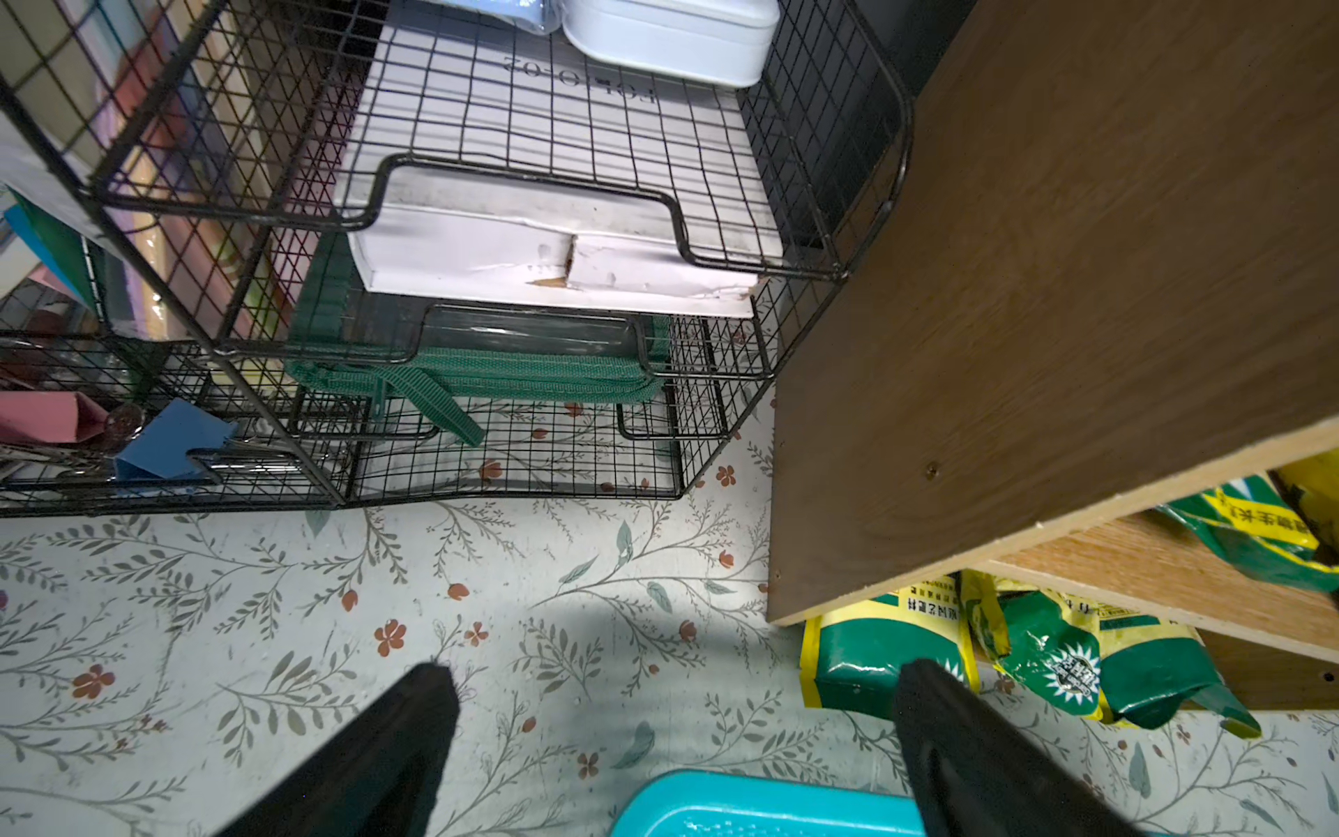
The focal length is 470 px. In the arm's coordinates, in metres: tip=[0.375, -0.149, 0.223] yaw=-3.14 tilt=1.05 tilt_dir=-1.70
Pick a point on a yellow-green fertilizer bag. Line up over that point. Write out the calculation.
Yellow-green fertilizer bag: at (862, 640)
Where the gripper would land: (587, 717)
Gap right in the image ≈ 0.162 m
Gap up in the image ≈ 0.039 m
Image right, in the arm's axes = (cos(yaw), sin(yaw)) = (cos(-3.14), sin(-3.14)) = (-1.000, -0.002)
Image up, in the arm's axes = (-sin(yaw), cos(yaw)) = (0.002, -1.000)
Move = gap right × image right + gap up × image up = 0.162 × (-1.000, -0.002) + 0.039 × (0.002, -1.000) = (-0.162, -0.039) m
New position = tip + move = (0.375, -0.149) + (-0.162, -0.039) = (0.213, -0.188) m
Distance to move = √((-0.162)² + (-0.039)²) = 0.167 m
Lined up before moving (within 0.02 m)? 0.167 ≥ 0.02, so no
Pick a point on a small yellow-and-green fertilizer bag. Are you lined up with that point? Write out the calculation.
Small yellow-and-green fertilizer bag: at (1034, 626)
Where the gripper would land: (587, 717)
Gap right in the image ≈ 0.259 m
Gap up in the image ≈ 0.045 m
Image right, in the arm's axes = (cos(yaw), sin(yaw)) = (cos(-3.14), sin(-3.14)) = (-1.000, -0.002)
Image up, in the arm's axes = (-sin(yaw), cos(yaw)) = (0.002, -1.000)
Move = gap right × image right + gap up × image up = 0.259 × (-1.000, -0.002) + 0.045 × (0.002, -1.000) = (-0.259, -0.046) m
New position = tip + move = (0.375, -0.149) + (-0.259, -0.046) = (0.116, -0.195) m
Distance to move = √((-0.259)² + (-0.046)²) = 0.263 m
Lined up (within 0.02 m)? 0.263 ≥ 0.02, so no
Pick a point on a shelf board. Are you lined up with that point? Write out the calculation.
Shelf board: at (1137, 562)
Where the gripper would land: (587, 717)
Gap right in the image ≈ 0.210 m
Gap up in the image ≈ 0.049 m
Image right, in the arm's axes = (cos(yaw), sin(yaw)) = (cos(-3.14), sin(-3.14)) = (-1.000, -0.002)
Image up, in the arm's axes = (-sin(yaw), cos(yaw)) = (0.002, -1.000)
Move = gap right × image right + gap up × image up = 0.210 × (-1.000, -0.002) + 0.049 × (0.002, -1.000) = (-0.210, -0.049) m
New position = tip + move = (0.375, -0.149) + (-0.210, -0.049) = (0.165, -0.198) m
Distance to move = √((-0.210)² + (-0.049)²) = 0.216 m
Lined up (within 0.02 m)? 0.216 ≥ 0.02, so no
